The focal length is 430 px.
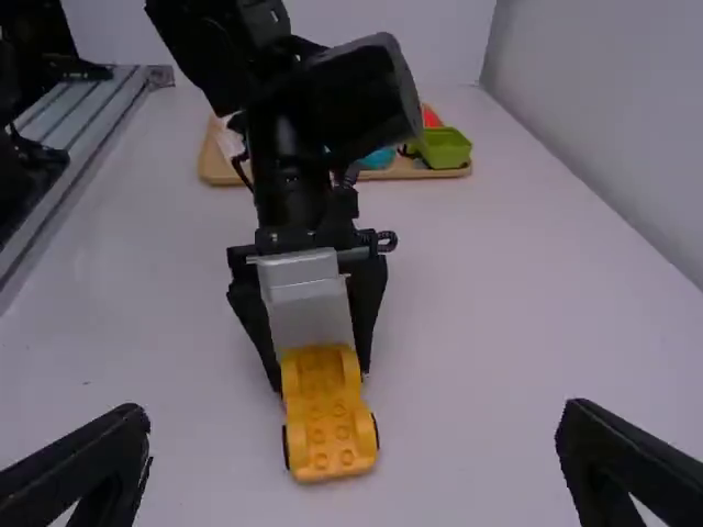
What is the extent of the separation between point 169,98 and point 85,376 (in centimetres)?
61.3

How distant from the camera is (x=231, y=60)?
254 millimetres

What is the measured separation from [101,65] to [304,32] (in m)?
0.363

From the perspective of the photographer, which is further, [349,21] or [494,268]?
[349,21]

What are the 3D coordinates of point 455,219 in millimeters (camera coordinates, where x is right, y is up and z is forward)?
(123, 60, 518)

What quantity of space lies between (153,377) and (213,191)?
10.87 inches

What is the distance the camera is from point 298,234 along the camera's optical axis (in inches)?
9.66

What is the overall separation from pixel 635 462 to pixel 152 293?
1.325ft

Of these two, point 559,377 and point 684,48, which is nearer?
point 559,377

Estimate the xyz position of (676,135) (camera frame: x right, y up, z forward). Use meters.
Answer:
(0.371, 0.153, 0.489)

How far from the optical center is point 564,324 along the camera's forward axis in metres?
0.394

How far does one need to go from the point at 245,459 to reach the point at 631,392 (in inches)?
11.85

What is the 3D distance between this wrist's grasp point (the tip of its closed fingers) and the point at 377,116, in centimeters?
20.3

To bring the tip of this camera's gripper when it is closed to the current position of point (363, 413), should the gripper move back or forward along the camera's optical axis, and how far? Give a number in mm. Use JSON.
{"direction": "forward", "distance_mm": 189}

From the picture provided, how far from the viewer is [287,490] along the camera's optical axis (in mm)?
273

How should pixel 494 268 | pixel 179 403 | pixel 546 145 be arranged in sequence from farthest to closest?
pixel 546 145 → pixel 494 268 → pixel 179 403

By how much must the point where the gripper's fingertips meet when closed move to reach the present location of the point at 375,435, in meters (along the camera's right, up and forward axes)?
(0.014, -0.072, 0.180)

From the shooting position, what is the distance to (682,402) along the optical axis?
337 mm

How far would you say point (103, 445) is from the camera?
79 mm

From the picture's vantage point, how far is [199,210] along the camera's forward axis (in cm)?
50.8

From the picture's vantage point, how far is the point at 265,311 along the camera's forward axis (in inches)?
11.15

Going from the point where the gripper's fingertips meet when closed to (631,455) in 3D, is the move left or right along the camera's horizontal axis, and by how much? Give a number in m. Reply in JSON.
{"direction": "right", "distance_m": 0.045}

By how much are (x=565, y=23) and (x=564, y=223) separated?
1.189 feet

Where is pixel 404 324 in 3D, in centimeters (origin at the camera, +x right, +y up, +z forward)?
(4.6, -5.0, 38.6)

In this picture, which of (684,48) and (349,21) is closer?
(684,48)

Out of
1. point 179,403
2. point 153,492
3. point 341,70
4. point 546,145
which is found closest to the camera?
point 341,70

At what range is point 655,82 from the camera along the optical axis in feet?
1.679
